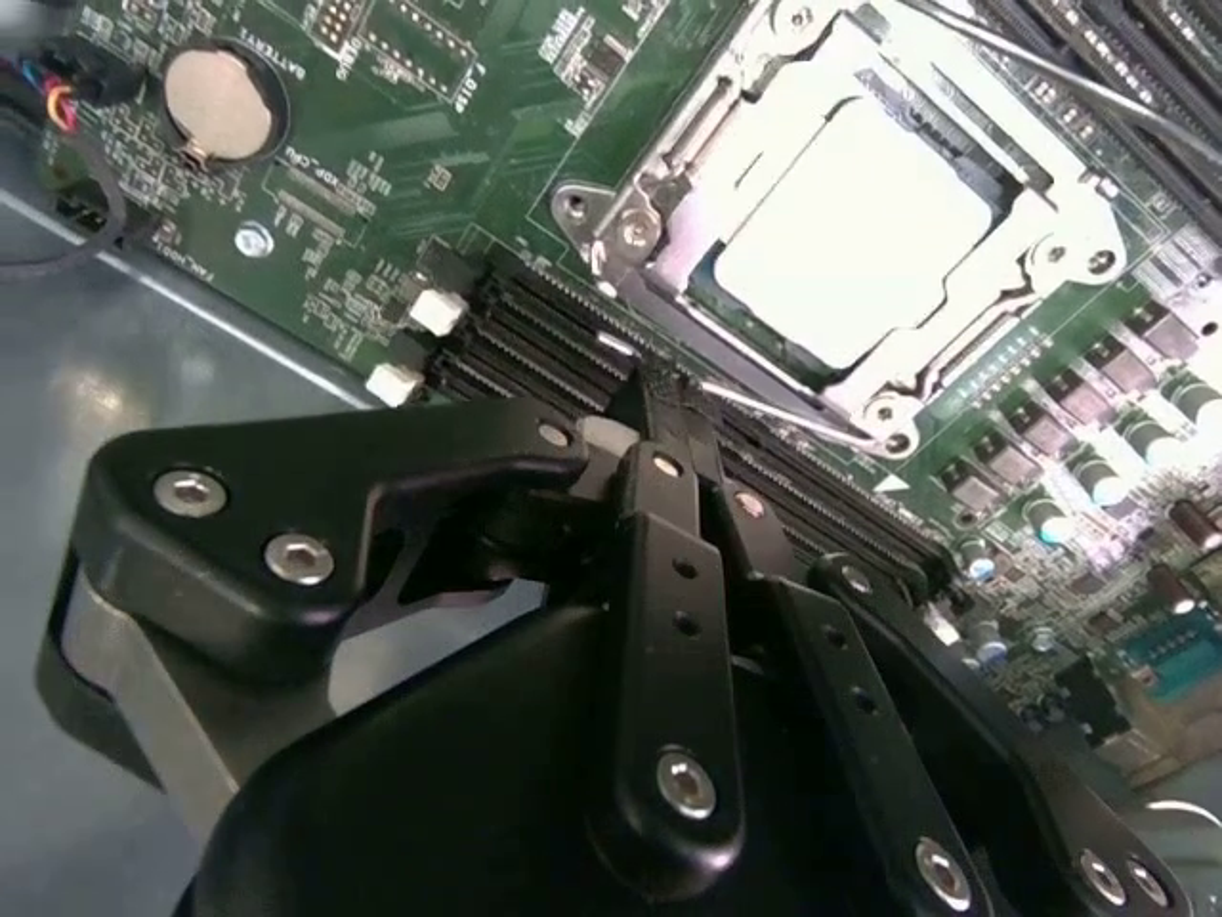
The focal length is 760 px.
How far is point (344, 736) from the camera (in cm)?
6.0
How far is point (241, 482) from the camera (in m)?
0.07
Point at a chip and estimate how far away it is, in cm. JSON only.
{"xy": [860, 201], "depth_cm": 14.4}
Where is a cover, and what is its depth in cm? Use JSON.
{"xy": [716, 144], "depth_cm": 14.1}
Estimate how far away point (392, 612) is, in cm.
9.7
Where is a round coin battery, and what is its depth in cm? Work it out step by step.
Location: (216, 100)
Opposite edges: (164, 113), (284, 90)
Span in the image = √((284 - 164)² + (113 - 90)²) = 122 px
Actual span ≈ 2.3 cm
Depth = focal length · actual span / span in the image = 760 · 2.3 / 122 = 14.3 cm
